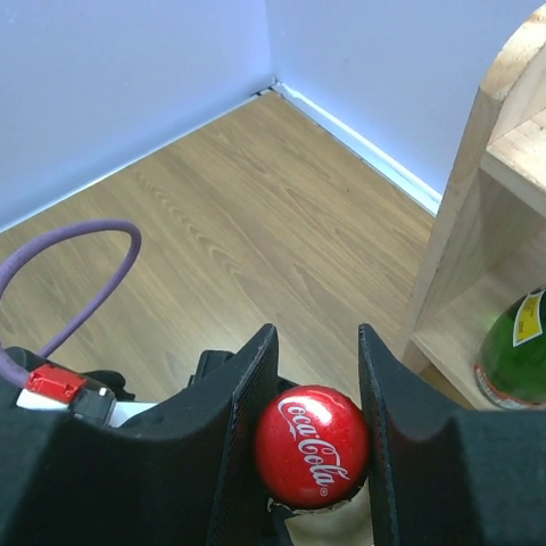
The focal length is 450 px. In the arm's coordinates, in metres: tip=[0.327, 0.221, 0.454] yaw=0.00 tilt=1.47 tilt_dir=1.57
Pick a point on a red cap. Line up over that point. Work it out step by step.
Red cap: pixel (311, 446)
Where the gripper would land: (320, 506)
Gap right in the image ≈ -0.001 m
Gap up in the image ≈ -0.044 m, ignoring height (the point only appears above the landing spot because of the viewpoint)
Image right, in the arm's axes = (cos(yaw), sin(yaw)) = (cos(0.00), sin(0.00)) = (1.000, 0.000)
Image up, in the arm's axes = (-sin(yaw), cos(yaw)) = (0.000, 1.000)
Move = gap right × image right + gap up × image up = -0.001 × (1.000, 0.000) + (-0.044) × (0.000, 1.000) = (-0.001, -0.044) m
New position = tip + move = (0.327, 0.221) + (-0.001, -0.044) = (0.326, 0.177) m
Distance to move = √((-0.001)² + (-0.044)²) = 0.044 m
Lined up to begin with (within 0.02 m)? 0.044 ≥ 0.02, so no
